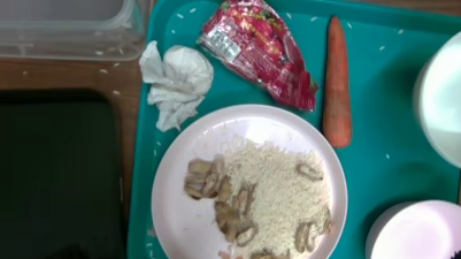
Moving the white tissue at (181, 77) over to the orange carrot at (336, 114) requires a horizontal shift in the frame to the right.
The side of the image the tray at (394, 37) must move toward to reach the crinkled red snack wrapper at (246, 38) is the left.
Along the image's vertical axis, the orange carrot at (336, 114) is displaced from the tray at (394, 37) in this direction: down.
The way the orange carrot at (336, 114) must go, vertically in the frame, to land at the crinkled red snack wrapper at (246, 38) is up.
Along the image's vertical axis, the crinkled red snack wrapper at (246, 38) is displaced from the white tissue at (181, 77) in this direction: up.
